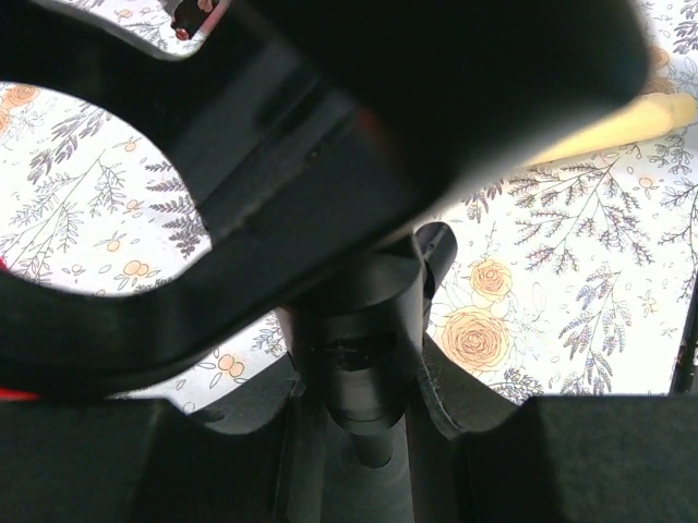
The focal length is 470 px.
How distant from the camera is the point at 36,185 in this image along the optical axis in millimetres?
353

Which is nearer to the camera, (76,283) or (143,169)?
(76,283)

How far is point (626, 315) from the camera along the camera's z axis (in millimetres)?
270

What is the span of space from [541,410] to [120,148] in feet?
1.28

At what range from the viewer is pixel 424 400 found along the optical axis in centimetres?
8.6

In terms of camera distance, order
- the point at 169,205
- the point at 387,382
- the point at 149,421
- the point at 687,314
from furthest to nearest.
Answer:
the point at 169,205 > the point at 687,314 > the point at 387,382 > the point at 149,421

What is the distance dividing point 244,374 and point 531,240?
197 mm

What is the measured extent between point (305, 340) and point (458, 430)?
34 millimetres

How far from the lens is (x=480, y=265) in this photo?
294 mm

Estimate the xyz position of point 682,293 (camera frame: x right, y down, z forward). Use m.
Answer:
(0.205, 0.020, 0.274)

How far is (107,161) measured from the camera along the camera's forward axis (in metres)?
0.36

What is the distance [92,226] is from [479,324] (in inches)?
10.54

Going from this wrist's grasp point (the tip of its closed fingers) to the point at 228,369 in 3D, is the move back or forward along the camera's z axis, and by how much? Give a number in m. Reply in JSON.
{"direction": "forward", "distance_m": 0.126}

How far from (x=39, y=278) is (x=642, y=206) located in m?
0.40

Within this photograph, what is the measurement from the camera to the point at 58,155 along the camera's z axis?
0.37 m

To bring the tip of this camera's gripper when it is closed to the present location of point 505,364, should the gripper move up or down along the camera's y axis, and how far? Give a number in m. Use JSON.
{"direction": "down", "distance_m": 0.039}

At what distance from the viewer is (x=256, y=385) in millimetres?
92

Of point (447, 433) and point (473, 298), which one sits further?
point (473, 298)

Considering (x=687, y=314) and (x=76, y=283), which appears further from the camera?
(x=76, y=283)

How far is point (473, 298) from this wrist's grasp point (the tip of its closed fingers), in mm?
152

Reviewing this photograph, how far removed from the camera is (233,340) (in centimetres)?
28.3

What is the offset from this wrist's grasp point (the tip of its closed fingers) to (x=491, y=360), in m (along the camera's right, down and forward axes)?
(0.075, 0.036, 0.116)

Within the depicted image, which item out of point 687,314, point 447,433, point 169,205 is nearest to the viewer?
point 447,433

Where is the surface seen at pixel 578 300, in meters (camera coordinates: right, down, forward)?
(0.140, 0.024, 0.277)

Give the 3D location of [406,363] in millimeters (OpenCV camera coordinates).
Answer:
(12, 21, 97)

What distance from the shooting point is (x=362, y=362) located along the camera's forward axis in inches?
3.53

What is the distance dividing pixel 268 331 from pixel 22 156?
9.79 inches
